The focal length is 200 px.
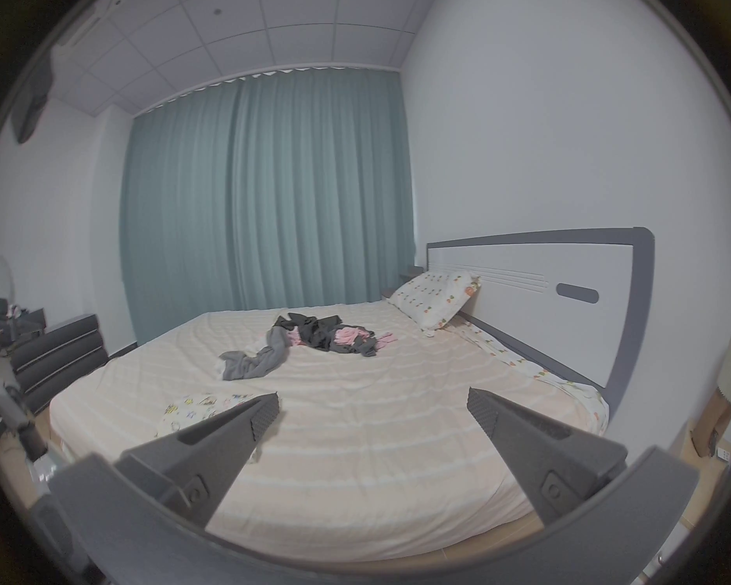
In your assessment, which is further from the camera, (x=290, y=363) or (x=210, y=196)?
(x=210, y=196)

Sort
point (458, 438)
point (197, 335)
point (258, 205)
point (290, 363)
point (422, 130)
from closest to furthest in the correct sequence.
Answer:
point (458, 438), point (290, 363), point (197, 335), point (422, 130), point (258, 205)

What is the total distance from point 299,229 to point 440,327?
1.43 metres

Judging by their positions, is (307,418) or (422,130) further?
(422,130)

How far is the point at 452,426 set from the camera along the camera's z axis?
375mm

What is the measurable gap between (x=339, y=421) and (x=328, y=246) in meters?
1.56

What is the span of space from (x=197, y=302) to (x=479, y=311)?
91.59 inches

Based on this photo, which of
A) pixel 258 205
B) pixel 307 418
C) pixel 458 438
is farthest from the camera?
pixel 258 205

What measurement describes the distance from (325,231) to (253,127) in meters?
1.28

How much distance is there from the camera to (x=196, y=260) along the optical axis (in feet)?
5.16

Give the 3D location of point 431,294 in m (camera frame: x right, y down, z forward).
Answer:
(0.375, 0.009, 1.125)

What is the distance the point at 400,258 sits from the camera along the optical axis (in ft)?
6.46

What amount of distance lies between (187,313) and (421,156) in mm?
2644

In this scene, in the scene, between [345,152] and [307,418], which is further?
[345,152]

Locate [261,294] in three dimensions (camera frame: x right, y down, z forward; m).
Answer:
(-0.960, 0.020, 1.742)

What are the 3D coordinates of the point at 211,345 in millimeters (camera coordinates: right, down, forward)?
(-782, 266, 856)

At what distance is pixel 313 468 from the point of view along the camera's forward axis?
304 millimetres

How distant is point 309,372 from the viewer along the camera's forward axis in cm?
65.7

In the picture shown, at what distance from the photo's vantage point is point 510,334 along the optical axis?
73.7cm

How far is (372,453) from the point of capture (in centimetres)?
33.7

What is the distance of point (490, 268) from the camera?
853mm

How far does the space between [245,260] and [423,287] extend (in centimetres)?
153.5

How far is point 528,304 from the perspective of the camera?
2.092ft
